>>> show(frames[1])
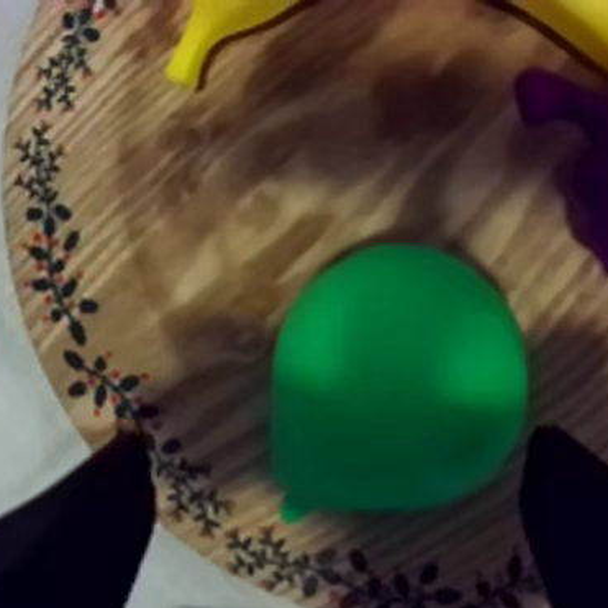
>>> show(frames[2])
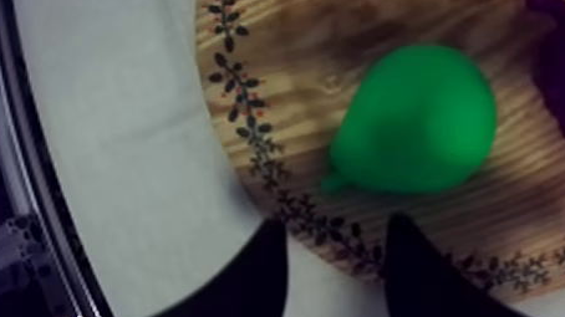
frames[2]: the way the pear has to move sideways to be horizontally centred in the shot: left.
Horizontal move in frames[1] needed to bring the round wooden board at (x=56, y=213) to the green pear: right.
